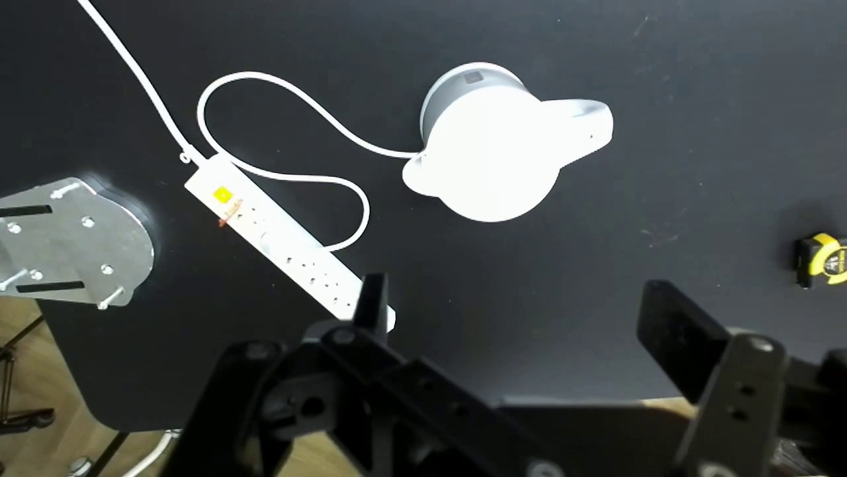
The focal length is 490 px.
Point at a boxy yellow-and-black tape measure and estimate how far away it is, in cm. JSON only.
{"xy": [824, 261], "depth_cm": 62.2}
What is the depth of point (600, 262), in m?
0.67
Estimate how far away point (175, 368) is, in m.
0.75
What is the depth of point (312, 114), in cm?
59.0
